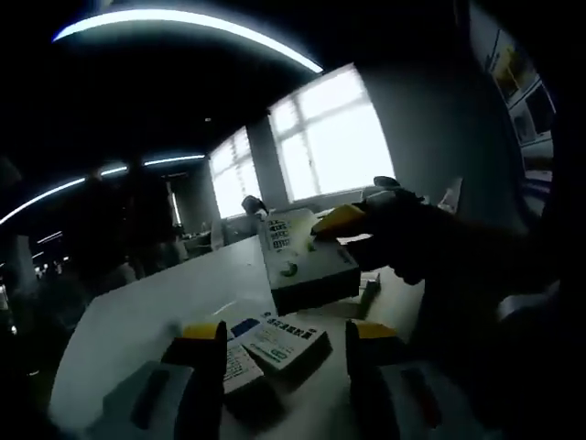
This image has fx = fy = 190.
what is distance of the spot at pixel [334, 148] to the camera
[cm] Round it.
Somewhere near 258cm.
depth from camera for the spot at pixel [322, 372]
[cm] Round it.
Maybe 18cm.
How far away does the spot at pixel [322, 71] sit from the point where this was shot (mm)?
1939mm.
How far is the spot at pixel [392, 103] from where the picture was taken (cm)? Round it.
178cm from the camera.
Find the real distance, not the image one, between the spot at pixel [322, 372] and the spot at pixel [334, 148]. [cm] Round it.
About 282cm, straight-line.
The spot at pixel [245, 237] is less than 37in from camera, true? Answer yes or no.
No.
